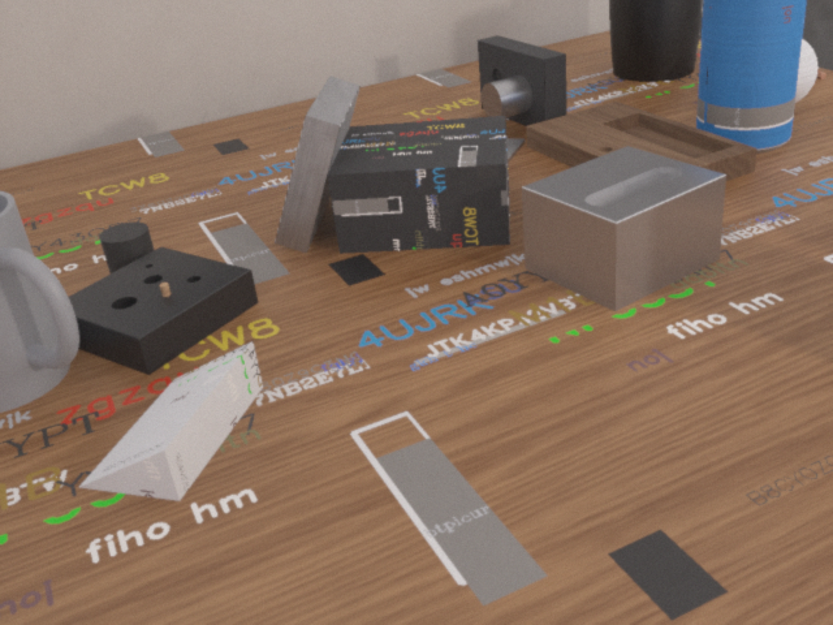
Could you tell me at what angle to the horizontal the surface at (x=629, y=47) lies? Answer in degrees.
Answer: 86
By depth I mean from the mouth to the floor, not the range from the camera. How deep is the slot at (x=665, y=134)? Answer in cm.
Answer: 1.0
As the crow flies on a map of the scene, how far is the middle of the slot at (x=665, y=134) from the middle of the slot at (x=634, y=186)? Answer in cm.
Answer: 17.9
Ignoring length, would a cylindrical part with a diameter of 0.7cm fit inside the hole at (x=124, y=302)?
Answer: Yes.
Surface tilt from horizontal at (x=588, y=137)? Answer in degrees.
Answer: 0
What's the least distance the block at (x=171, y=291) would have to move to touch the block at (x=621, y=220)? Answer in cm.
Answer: 15.5
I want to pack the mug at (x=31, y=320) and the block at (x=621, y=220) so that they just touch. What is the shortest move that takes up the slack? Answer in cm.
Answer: 24.0
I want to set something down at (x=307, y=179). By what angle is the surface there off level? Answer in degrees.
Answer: 90
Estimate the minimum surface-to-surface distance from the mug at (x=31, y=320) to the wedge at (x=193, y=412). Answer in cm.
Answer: 4.3
